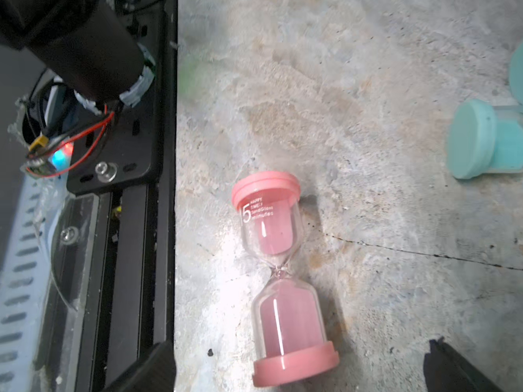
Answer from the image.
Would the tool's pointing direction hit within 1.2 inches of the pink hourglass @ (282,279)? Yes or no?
Yes
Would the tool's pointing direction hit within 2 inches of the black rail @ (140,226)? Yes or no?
No
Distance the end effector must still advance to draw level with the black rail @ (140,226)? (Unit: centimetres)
About 10.8 centimetres
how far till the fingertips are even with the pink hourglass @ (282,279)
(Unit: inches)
About 2.1 inches
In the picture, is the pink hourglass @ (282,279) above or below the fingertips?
Above
